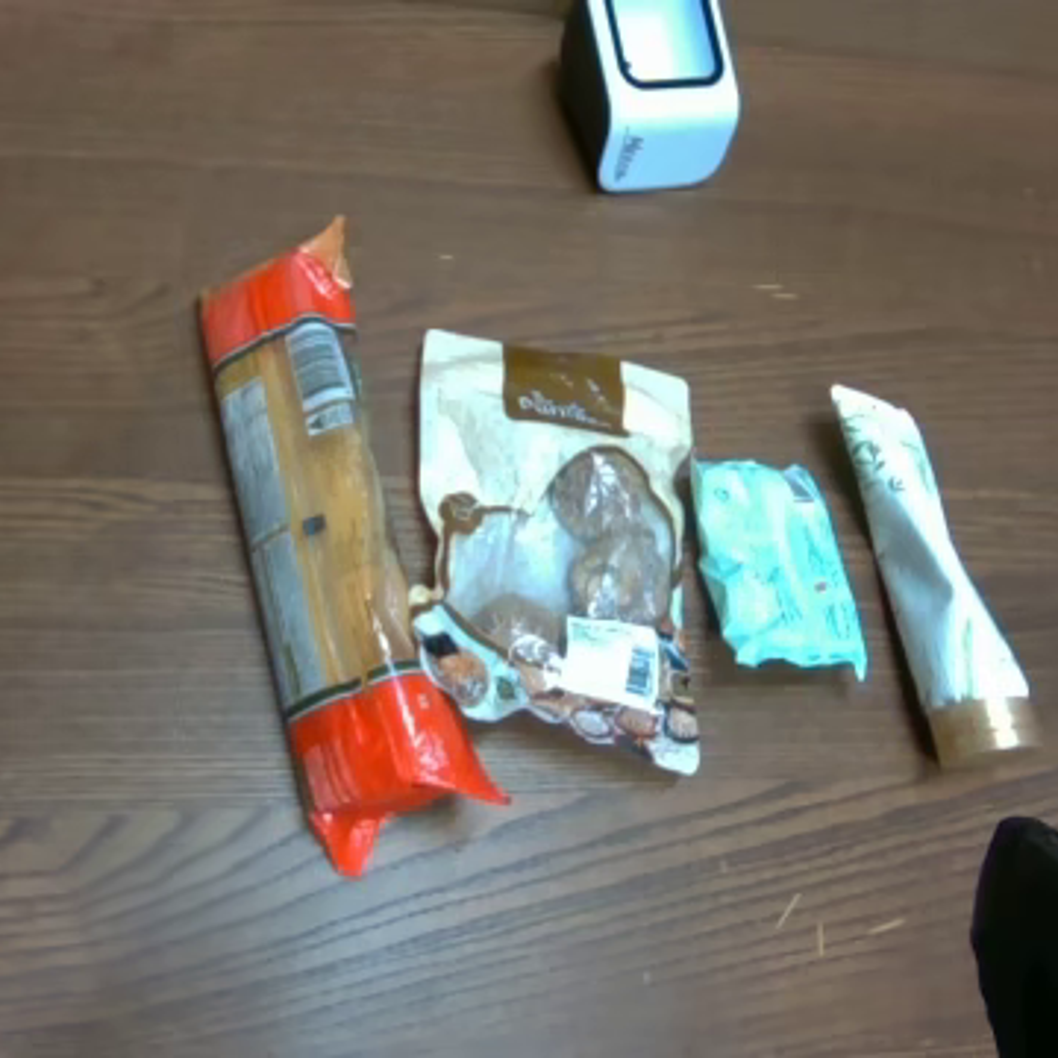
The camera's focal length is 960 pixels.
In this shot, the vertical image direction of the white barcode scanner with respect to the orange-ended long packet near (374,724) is up.
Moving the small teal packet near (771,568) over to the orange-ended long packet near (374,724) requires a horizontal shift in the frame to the left.
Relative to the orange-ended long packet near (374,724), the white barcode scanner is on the right in the image.
